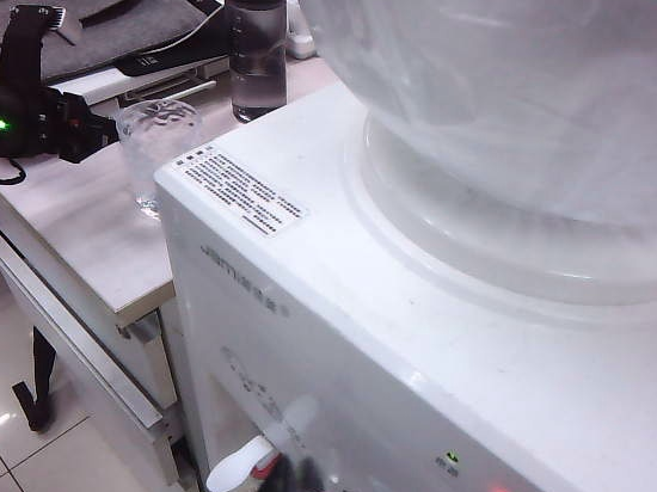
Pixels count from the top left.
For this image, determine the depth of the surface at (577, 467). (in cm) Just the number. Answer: 18.6
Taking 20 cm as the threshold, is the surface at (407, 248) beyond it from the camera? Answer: yep
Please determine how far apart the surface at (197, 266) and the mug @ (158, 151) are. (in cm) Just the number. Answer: 27.0
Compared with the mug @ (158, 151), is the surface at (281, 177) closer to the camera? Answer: yep
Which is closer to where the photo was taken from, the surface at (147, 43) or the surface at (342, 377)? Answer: surface at (342, 377)
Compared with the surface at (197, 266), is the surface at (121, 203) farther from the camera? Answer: yep
